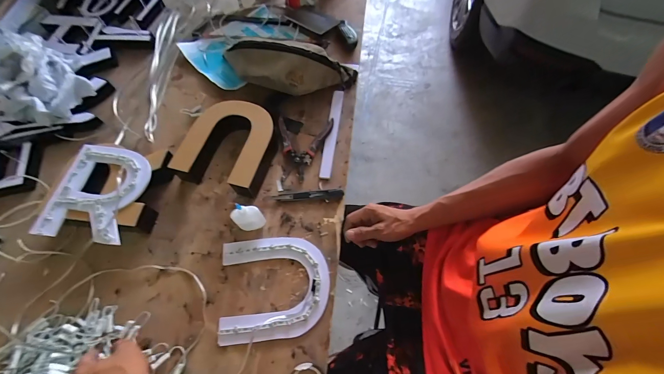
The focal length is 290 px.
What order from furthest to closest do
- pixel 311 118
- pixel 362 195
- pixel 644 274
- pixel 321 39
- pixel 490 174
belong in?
1. pixel 362 195
2. pixel 321 39
3. pixel 311 118
4. pixel 490 174
5. pixel 644 274

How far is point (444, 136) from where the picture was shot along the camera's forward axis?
62.12 inches

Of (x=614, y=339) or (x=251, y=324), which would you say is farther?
(x=251, y=324)

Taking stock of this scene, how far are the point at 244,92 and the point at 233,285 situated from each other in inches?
17.25

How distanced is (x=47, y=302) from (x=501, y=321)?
2.241ft

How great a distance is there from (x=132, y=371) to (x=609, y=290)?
18.32 inches

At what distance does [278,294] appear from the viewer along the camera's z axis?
487 mm

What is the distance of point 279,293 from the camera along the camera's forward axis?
488mm

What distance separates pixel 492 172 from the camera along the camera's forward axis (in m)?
0.450

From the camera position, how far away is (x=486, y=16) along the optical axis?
130.2 cm

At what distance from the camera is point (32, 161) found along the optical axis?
616mm

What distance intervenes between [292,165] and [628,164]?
0.480m

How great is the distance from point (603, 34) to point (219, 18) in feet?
4.044

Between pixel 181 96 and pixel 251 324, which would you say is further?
pixel 181 96

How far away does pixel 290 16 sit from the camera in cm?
78.0

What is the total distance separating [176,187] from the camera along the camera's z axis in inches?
22.75

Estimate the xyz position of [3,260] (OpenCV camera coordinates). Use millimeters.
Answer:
(-582, 130, 508)

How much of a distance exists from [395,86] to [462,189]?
4.604 ft

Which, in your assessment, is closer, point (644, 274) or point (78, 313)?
point (644, 274)

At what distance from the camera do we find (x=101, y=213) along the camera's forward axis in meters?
0.493

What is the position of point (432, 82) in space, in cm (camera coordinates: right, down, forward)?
(60.7, -63.5, 174.0)

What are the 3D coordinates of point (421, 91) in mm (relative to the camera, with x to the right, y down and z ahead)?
(537, -570, 1714)

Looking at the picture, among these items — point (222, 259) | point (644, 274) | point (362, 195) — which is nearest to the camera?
point (644, 274)
